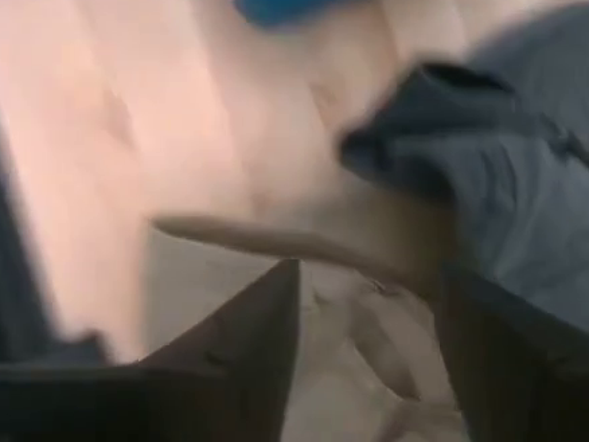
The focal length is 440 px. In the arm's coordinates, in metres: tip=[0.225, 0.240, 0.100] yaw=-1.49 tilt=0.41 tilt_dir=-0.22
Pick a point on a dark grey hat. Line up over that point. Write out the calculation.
Dark grey hat: at (574, 214)
Going straight down, the gripper lands at: (321, 246)
Gap right in the picture ≈ 0.118 m
Gap up in the picture ≈ 0.016 m
Picture right, in the arm's axes = (cos(yaw), sin(yaw)) = (cos(-1.49), sin(-1.49)) = (0.081, -0.997)
Picture up, in the arm's axes = (-sin(yaw), cos(yaw)) = (0.997, 0.081)
Move = gap right * picture right + gap up * picture up = 0.118 * (0.081, -0.997) + 0.016 * (0.997, 0.081) = (0.026, -0.116) m
Target = tip + move = (0.225, 0.240) + (0.026, -0.116) = (0.251, 0.124) m
Distance to move = sqrt(0.026^2 + (-0.116)^2) = 0.119 m
Lined up before moving (within 0.02 m)? 0.119 >= 0.02, so no
